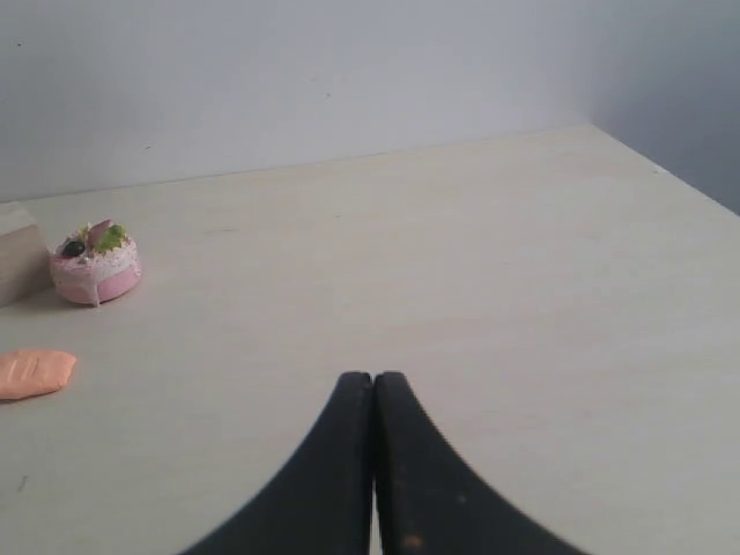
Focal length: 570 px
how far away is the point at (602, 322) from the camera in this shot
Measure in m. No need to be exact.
approximately 0.41 meters
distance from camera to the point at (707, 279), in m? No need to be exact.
approximately 0.45 meters
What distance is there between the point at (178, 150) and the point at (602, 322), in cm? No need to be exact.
approximately 48 centimeters
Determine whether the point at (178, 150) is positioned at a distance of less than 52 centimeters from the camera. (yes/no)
no
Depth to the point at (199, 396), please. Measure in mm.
approximately 372 millimeters
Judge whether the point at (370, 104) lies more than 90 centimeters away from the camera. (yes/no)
no
